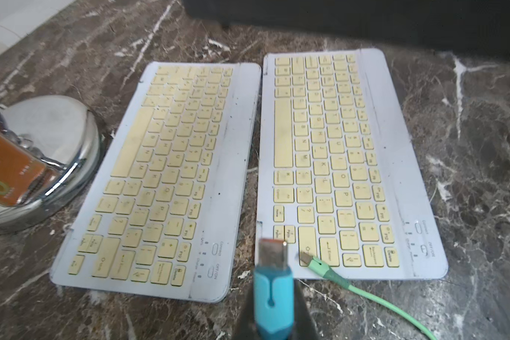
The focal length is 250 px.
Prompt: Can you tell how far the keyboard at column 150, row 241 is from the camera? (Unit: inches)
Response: 8.3 inches

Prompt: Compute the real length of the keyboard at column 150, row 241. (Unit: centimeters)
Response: 24.4 centimeters

